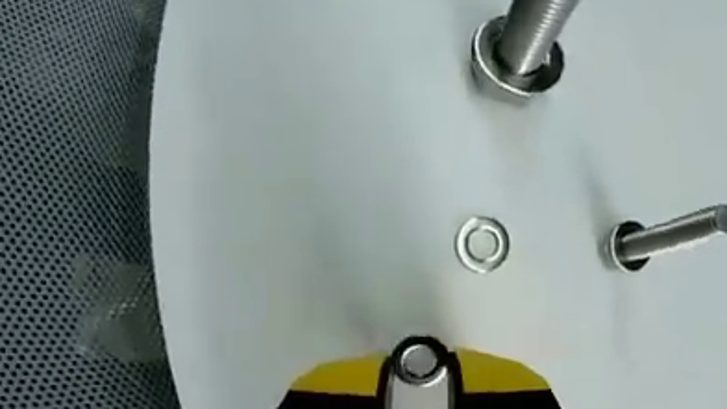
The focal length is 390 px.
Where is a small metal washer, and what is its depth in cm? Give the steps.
Position in the image: (478, 226)
Edges: (482, 217), (482, 272)
Span in the image = 272 - 217 = 55 px
Actual span ≈ 2.0 cm
Distance = focal length · actual span / span in the image = 390 · 2.0 / 55 = 14.2 cm
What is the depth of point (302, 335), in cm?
12.9
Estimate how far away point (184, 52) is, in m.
0.161
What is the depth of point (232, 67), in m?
0.159
